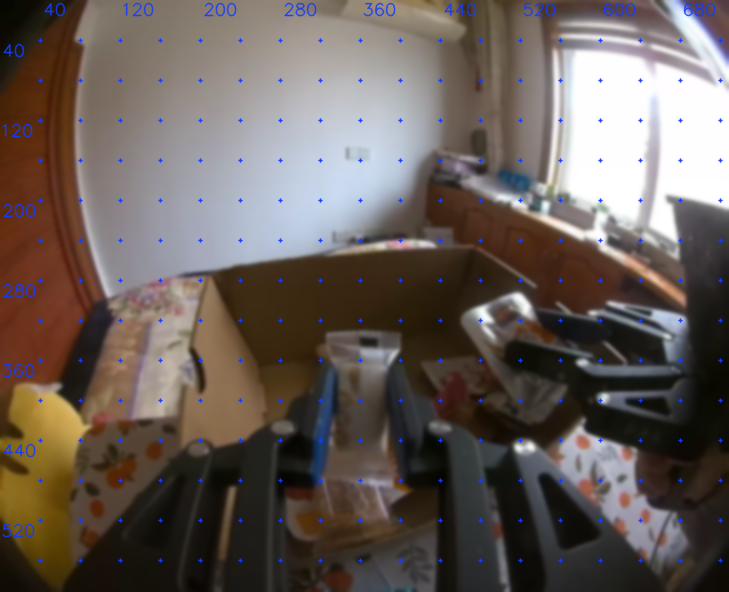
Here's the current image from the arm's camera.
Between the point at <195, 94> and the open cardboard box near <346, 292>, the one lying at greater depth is the point at <195, 94>.
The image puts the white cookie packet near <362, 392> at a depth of 11 centimeters.
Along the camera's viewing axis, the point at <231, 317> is 25 centimeters out.
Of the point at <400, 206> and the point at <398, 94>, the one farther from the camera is the point at <400, 206>.
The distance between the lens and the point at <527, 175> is 153 centimeters.
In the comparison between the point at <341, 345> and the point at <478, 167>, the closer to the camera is the point at <341, 345>.
